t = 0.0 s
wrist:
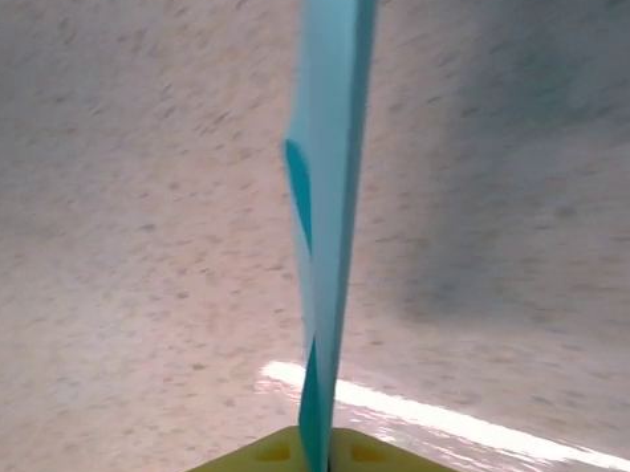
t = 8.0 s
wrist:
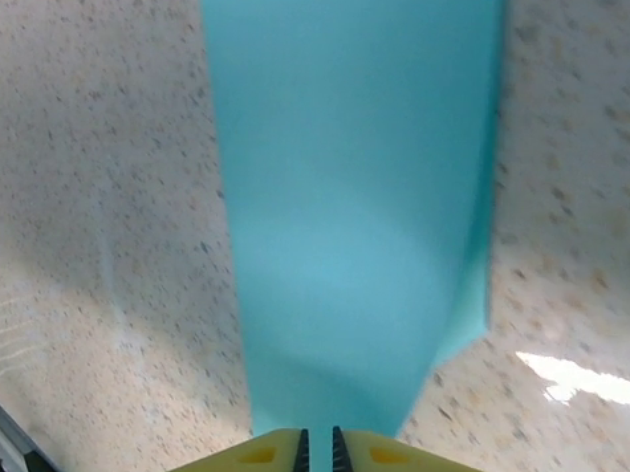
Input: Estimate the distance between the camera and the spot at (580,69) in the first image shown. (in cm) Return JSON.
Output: {"answer_cm": 17.0}
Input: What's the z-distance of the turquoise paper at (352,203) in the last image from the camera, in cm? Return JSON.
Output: {"answer_cm": 14.7}
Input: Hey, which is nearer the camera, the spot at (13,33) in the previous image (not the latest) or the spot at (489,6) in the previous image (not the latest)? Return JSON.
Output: {"answer": "spot at (489,6) in the previous image (not the latest)"}
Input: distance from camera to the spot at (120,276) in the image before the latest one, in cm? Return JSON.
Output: {"answer_cm": 27.6}
